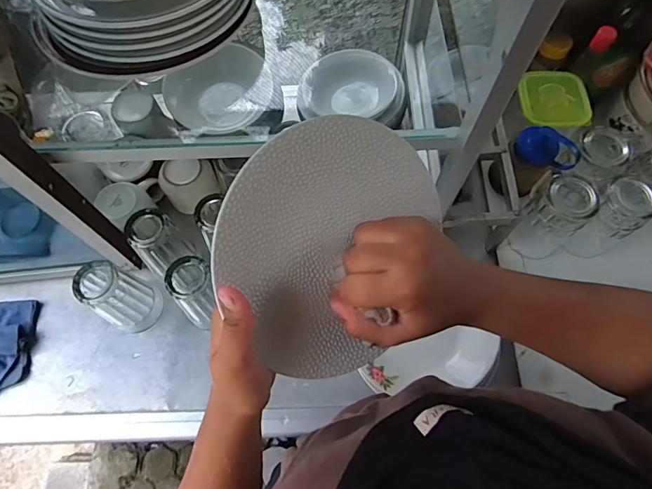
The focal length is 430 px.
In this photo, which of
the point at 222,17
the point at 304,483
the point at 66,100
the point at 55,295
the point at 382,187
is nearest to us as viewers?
the point at 304,483

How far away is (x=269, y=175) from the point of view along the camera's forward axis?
301mm

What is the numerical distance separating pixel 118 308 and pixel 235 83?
384 mm

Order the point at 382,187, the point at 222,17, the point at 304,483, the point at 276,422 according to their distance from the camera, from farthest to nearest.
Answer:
the point at 276,422, the point at 222,17, the point at 382,187, the point at 304,483

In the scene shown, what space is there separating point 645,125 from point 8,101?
835 mm

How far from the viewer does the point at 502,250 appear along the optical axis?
26.34 inches

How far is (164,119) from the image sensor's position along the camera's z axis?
70.6 centimetres

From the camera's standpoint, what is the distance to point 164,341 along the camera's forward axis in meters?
0.623

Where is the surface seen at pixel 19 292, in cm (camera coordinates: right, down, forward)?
(-46.6, 7.2, 65.3)

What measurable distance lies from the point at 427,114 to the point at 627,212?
28.7cm

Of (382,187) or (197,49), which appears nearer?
(382,187)

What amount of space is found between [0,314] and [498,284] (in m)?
0.679

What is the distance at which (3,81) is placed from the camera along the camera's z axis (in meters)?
0.423

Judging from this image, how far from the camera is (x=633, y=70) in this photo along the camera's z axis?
0.673 meters

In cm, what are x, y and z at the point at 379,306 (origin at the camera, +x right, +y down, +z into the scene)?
(3.7, 4.4, 30.5)

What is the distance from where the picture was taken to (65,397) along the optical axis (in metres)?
0.591

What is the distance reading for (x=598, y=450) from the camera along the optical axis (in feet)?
0.812

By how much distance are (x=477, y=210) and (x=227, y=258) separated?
525 millimetres

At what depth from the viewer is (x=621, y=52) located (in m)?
0.659

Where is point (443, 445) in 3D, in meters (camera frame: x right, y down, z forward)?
(0.073, 0.124, 0.269)

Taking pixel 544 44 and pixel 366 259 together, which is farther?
pixel 544 44

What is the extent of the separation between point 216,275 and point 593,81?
701 millimetres

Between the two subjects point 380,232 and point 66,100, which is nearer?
point 380,232
